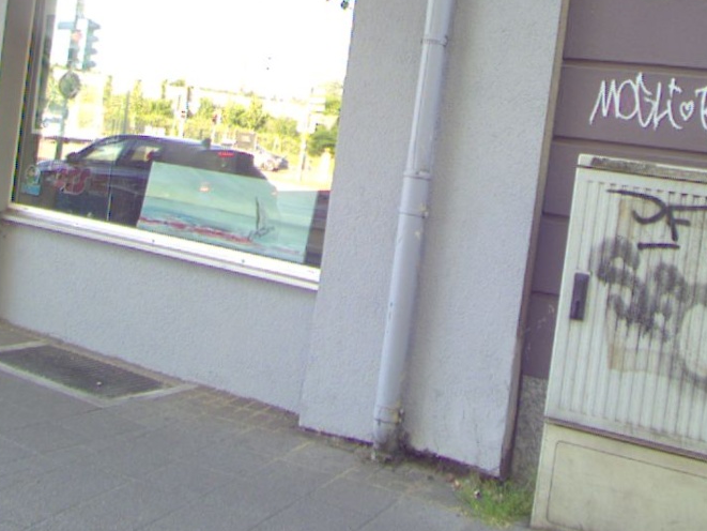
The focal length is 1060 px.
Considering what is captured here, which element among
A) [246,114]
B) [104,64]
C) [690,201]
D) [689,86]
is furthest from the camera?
[246,114]

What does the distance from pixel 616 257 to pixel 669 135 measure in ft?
1.86

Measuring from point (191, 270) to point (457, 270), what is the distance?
172 cm

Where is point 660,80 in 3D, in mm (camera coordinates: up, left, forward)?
(708, -1216, 4183)

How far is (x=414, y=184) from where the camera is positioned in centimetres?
451

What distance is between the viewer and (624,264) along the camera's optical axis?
155 inches

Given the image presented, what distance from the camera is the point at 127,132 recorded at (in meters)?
8.89

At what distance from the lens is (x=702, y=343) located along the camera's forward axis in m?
3.82

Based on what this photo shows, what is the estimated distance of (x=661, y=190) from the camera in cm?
388

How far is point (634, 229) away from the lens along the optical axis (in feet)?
12.9

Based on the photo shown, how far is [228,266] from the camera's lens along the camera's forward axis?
544 cm

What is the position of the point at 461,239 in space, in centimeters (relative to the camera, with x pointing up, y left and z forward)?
(11, -46, 452)

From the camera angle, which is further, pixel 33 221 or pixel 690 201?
pixel 33 221

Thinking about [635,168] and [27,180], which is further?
[27,180]

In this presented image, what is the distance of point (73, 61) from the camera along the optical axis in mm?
6279

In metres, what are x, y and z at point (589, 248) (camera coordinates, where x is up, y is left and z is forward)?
(0.06, -0.88, 3.98)

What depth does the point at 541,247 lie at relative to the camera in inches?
173

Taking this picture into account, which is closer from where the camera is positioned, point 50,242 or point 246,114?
point 50,242

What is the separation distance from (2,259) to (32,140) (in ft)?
2.44

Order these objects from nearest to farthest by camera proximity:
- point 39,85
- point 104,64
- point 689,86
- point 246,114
point 689,86
point 104,64
point 39,85
point 246,114

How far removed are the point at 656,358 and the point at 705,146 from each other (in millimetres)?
836

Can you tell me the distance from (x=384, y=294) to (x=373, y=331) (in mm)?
167

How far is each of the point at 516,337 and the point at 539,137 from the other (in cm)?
79
